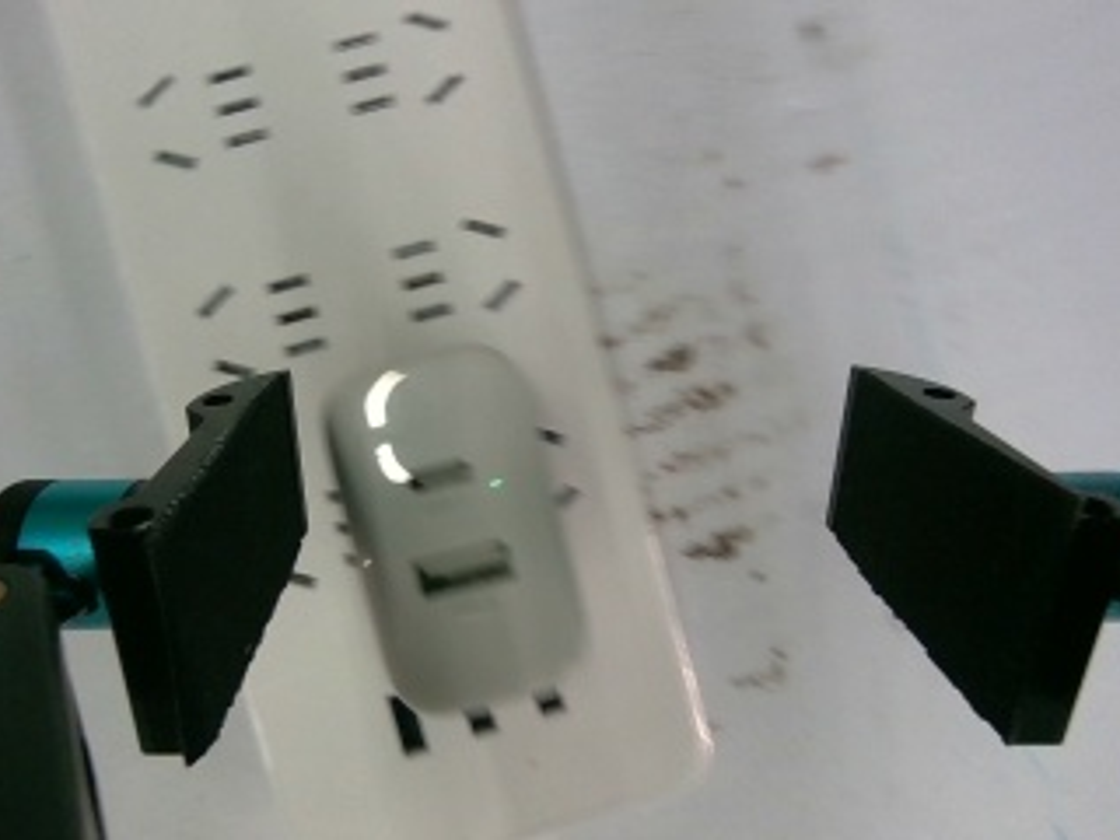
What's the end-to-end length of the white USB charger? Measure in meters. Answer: Tip to tip, the white USB charger measures about 0.068 m.
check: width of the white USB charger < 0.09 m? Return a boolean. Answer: True
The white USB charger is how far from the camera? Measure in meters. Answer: The white USB charger appears at a camera distance of 0.148 m.
